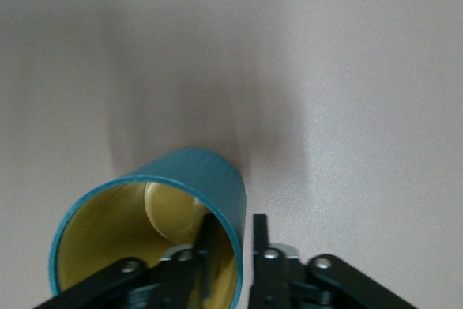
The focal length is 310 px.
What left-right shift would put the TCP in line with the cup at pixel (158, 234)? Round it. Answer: Left 6 cm.
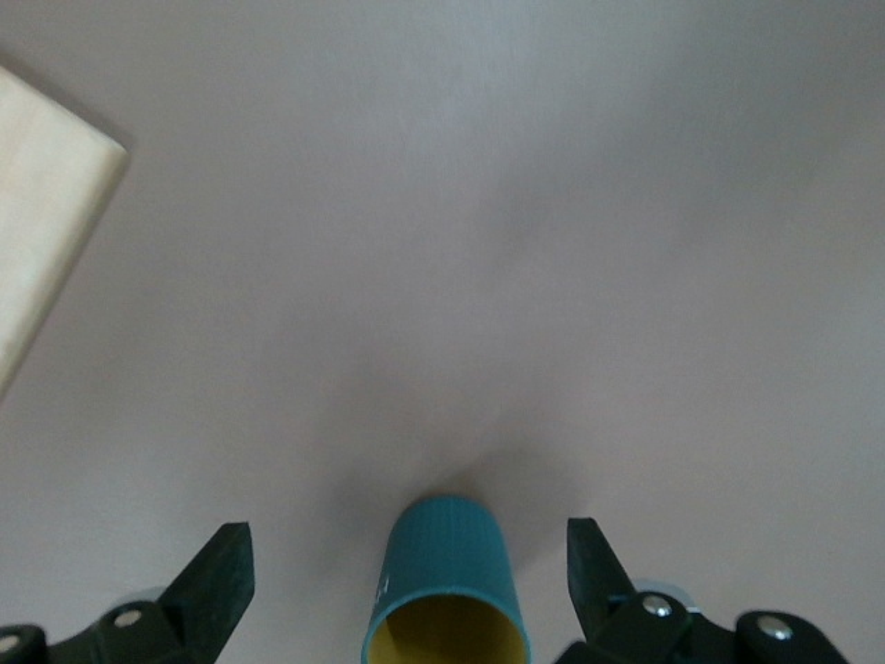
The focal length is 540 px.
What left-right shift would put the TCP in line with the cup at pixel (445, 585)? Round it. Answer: Right 1 cm.
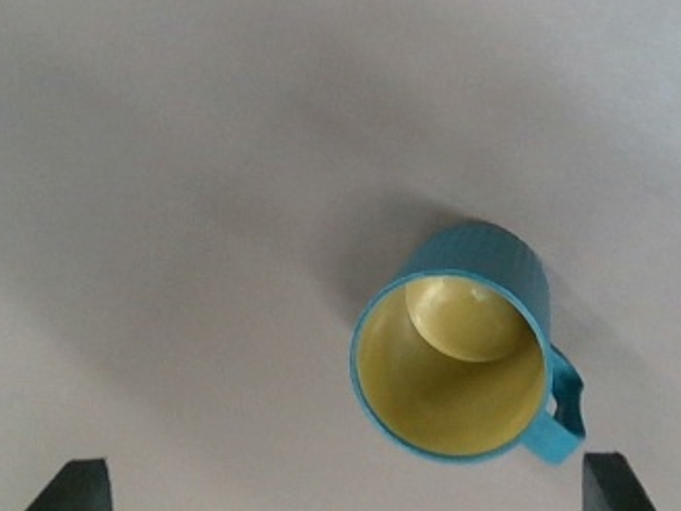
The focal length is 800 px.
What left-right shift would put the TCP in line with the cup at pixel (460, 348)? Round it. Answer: Right 4 cm.
